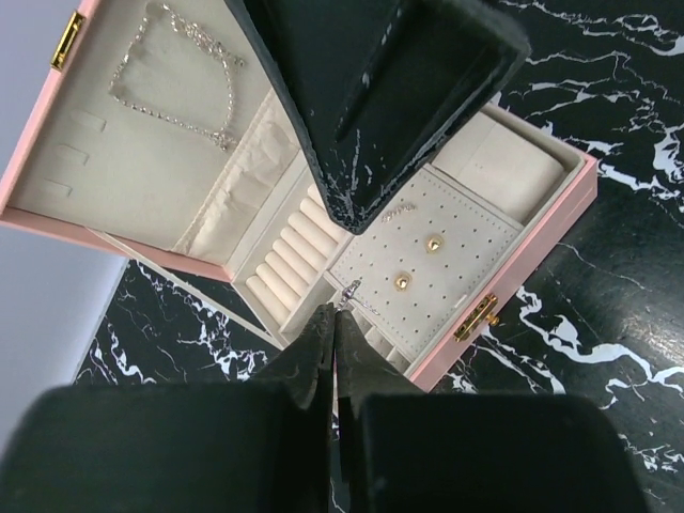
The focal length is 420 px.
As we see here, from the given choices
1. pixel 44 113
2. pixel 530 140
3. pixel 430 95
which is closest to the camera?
pixel 430 95

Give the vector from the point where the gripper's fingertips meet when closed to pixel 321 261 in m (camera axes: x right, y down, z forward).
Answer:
(-0.016, -0.019, 0.185)

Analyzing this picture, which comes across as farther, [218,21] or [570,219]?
[570,219]

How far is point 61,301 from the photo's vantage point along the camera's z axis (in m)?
0.576

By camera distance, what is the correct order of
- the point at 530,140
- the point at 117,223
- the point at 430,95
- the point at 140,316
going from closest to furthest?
the point at 430,95 → the point at 530,140 → the point at 117,223 → the point at 140,316

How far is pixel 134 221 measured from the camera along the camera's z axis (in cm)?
30.6

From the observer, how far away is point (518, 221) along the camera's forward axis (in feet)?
0.827

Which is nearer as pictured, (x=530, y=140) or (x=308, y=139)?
(x=308, y=139)

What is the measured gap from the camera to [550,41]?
328mm

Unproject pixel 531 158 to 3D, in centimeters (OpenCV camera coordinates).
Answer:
(11.4, -6.2, 25.1)

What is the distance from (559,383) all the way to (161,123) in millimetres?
329

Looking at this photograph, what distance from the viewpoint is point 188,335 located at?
50.2 centimetres

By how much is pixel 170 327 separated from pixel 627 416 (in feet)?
1.801

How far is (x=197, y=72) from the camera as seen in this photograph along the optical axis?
0.885 feet

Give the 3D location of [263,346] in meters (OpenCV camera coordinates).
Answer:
(-0.084, 0.091, 0.437)

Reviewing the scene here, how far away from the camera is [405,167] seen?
4.62 inches

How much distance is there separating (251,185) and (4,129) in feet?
1.036

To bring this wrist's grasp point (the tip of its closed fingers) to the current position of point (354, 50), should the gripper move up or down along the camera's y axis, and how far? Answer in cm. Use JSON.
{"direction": "up", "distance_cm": 7.1}

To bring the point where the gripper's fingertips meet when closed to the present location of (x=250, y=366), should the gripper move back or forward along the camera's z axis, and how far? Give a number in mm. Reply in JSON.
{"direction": "back", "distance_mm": 61}

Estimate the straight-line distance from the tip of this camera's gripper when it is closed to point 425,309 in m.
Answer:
0.134

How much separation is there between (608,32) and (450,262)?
0.717 feet

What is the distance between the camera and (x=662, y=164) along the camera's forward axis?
0.919 ft

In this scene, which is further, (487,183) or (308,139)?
(487,183)

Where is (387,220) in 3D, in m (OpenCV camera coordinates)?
(0.031, -0.028, 0.298)

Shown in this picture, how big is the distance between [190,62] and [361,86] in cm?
20.6

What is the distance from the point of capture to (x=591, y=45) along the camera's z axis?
31.3 centimetres

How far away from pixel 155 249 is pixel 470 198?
238 mm
